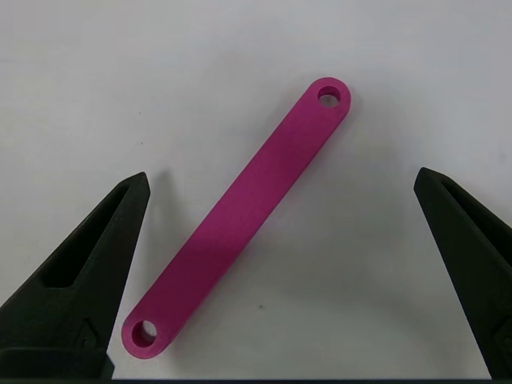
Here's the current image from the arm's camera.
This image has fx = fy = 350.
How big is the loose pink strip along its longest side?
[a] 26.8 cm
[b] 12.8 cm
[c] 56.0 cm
b
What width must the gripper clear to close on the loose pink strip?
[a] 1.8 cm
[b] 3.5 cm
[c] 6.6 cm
a
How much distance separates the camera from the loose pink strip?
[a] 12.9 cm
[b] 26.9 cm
a
